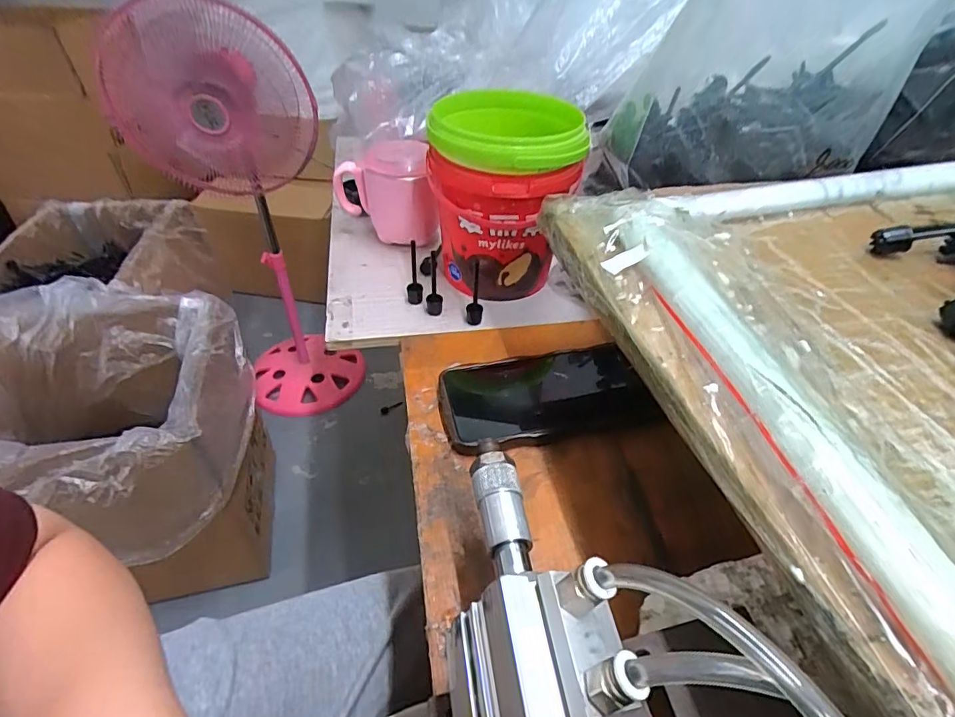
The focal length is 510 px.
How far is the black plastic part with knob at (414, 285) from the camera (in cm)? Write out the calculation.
Edge pixels: (413, 241), (413, 305)
Real span ≈ 5.8 cm
Span in the image = 305 − 241 = 64 px
Depth = focal length × real span ÷ span in the image = 510 × 5.8 ÷ 64 = 46.2 cm
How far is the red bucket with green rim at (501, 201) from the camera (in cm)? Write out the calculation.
Edge pixels: (506, 88), (506, 302)
Real span ≈ 19.7 cm
Span in the image = 302 − 88 = 214 px
Depth = focal length × real span ÷ span in the image = 510 × 19.7 ÷ 214 = 46.9 cm
